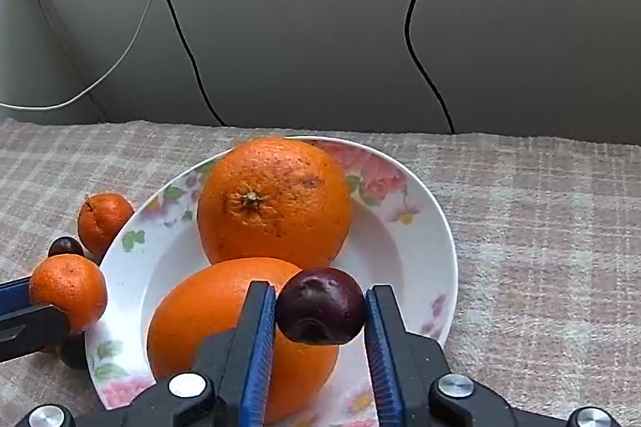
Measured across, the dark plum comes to 2.3 cm.
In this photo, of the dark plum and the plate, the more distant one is the plate.
